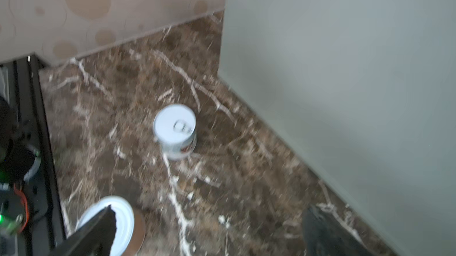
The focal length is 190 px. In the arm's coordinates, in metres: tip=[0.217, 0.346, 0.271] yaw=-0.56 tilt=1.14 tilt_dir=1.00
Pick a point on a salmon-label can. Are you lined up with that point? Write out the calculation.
Salmon-label can: at (175, 118)
Where the gripper would land if lowered vertically: (202, 252)
Error right in the image ≈ -0.051 m
Error up in the image ≈ 0.183 m
Image right, in the arm's axes = (cos(yaw), sin(yaw)) = (cos(-0.56), sin(-0.56)) = (0.847, -0.531)
Image up, in the arm's axes = (-sin(yaw), cos(yaw)) = (0.531, 0.847)
Move = error right × image right + error up × image up = -0.051 × (0.847, -0.531) + 0.183 × (0.531, 0.847) = (0.054, 0.182) m
New position = tip + move = (0.217, 0.346) + (0.054, 0.182) = (0.271, 0.528) m
Distance to move = √(0.054² + 0.182²) = 0.190 m
Lined up (within 0.02 m)? 0.190 ≥ 0.02, so no
